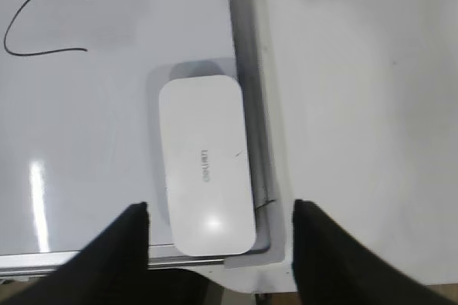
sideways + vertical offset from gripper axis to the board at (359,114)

11.5 cm to the right, then 2.8 cm down.

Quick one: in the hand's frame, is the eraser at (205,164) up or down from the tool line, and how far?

5.1 cm down.

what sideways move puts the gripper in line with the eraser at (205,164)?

0.7 cm to the left.

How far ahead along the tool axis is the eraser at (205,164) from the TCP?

Roughly 14.3 cm.

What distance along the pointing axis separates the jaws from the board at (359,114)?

Roughly 18.2 cm.

